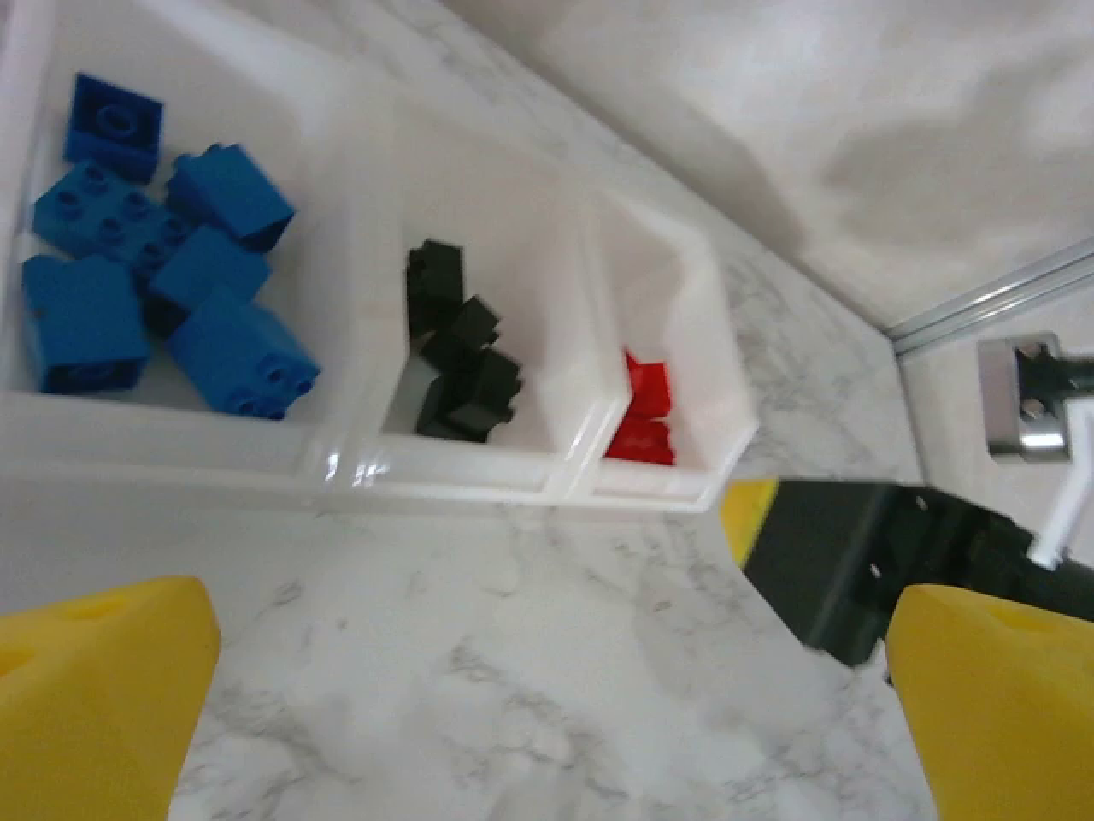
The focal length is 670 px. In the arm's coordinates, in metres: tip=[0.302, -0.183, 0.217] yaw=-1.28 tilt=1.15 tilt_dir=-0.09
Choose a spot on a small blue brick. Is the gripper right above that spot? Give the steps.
Small blue brick: at (115, 124)
Where the gripper would land: (180, 698)
Gap right in the image ≈ -0.085 m
Gap up in the image ≈ 0.211 m
Image right, in the arm's axes = (cos(yaw), sin(yaw)) = (cos(-1.28), sin(-1.28)) = (0.287, -0.958)
Image up, in the arm's axes = (-sin(yaw), cos(yaw)) = (0.958, 0.287)
Move = gap right * image right + gap up * image up = -0.085 * (0.287, -0.958) + 0.211 * (0.958, 0.287) = (0.178, 0.142) m
Target = tip + move = (0.302, -0.183) + (0.178, 0.142) = (0.480, -0.041) m
Distance to move = sqrt(0.178^2 + 0.142^2) = 0.228 m
Lined up (within 0.02 m)? 0.228 >= 0.02, so no
